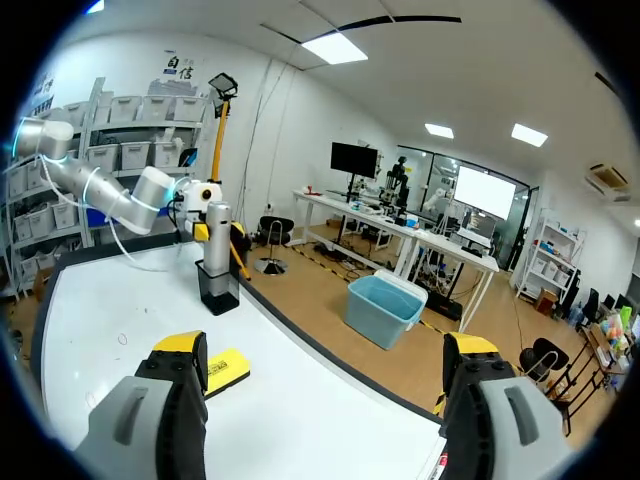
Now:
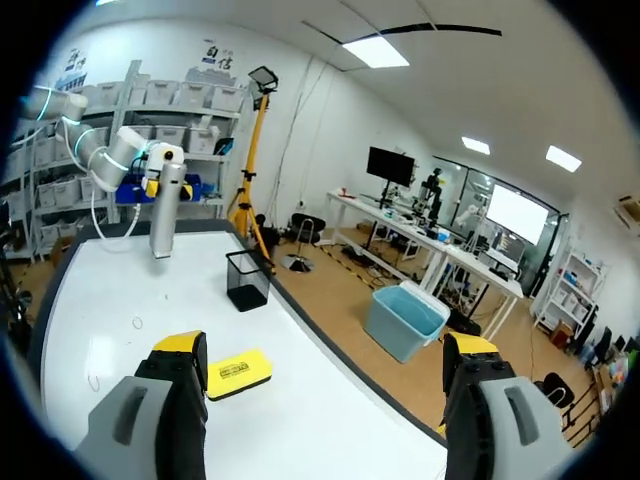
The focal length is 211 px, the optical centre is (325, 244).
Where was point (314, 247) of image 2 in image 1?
[286, 248]
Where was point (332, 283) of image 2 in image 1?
[308, 281]
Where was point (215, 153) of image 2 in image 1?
[180, 165]
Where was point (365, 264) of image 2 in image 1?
[338, 259]
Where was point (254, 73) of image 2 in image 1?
[214, 81]
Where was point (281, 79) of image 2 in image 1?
[241, 84]
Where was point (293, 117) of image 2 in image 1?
[254, 121]
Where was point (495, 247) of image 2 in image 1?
[465, 226]
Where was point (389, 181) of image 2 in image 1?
[354, 174]
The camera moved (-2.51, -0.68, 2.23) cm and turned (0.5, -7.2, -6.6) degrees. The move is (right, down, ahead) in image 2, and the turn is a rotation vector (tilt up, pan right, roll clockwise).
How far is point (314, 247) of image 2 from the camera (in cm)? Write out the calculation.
In image 1: (286, 248)
Lens distortion: small
With the camera's turn undone = (286, 248) rotated by (-0.5, 7.2, 6.6) degrees = (313, 247)
Shift in x = 313 - 314 = -1 px, too small to triangulate
Depth ≈ 280.9 cm
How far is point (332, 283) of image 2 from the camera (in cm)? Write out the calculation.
In image 1: (308, 281)
Lens distortion: small
With the camera's turn undone = (308, 281) rotated by (-0.5, 7.2, 6.6) degrees = (330, 282)
Shift in x = 330 - 332 = -2 px, too small to triangulate
Depth ≈ 209.8 cm
